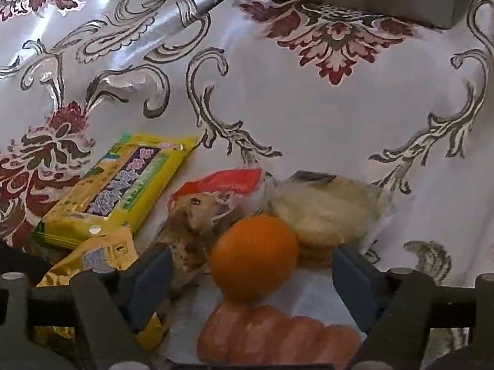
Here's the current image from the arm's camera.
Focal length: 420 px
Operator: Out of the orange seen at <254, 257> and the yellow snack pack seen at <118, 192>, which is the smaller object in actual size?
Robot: orange
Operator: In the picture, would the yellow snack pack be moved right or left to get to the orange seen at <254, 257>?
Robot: right
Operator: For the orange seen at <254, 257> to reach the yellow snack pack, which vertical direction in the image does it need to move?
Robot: up
